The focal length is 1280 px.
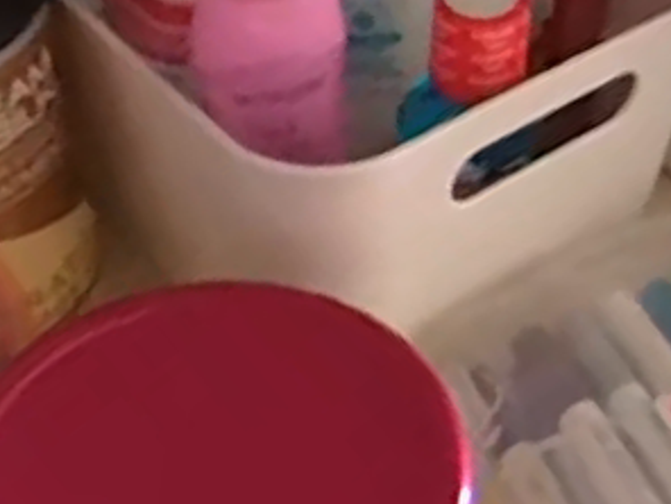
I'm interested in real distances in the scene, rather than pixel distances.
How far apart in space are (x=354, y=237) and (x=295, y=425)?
56mm

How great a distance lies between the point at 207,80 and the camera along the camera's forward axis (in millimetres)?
321

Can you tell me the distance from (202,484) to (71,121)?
0.548ft

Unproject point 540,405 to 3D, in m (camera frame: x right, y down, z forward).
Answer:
(0.057, 0.042, 0.351)

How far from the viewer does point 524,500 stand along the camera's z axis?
1.119 ft

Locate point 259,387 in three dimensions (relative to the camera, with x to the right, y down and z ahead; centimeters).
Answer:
(-1.6, 2.9, 28.9)

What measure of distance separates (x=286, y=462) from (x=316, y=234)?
63mm

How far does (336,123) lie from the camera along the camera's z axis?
33.1cm

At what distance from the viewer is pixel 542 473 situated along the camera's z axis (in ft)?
1.117

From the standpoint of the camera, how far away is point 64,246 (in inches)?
14.67

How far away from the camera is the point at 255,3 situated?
30.8 centimetres

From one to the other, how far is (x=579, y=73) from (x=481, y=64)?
0.036m

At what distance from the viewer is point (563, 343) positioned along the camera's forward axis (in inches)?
13.97

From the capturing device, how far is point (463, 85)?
1.079 ft

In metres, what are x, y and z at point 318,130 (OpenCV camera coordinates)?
(-0.004, -0.031, 0.329)

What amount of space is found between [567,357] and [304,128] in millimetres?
98

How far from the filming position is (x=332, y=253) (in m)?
0.325
